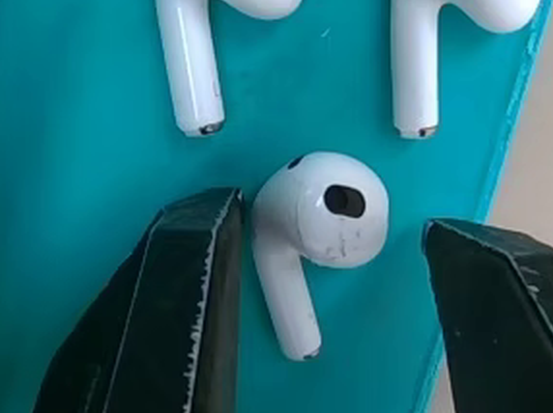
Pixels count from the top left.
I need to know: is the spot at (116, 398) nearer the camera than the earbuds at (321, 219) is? yep
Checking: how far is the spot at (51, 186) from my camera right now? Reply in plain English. Roughly 95 mm.
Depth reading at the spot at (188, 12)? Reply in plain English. I'd say 87 mm.
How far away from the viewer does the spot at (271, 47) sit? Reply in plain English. About 94 mm.
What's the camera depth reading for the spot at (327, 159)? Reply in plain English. Its depth is about 94 mm.
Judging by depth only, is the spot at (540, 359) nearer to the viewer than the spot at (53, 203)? yep
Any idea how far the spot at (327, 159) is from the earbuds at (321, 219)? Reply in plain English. ~8 mm
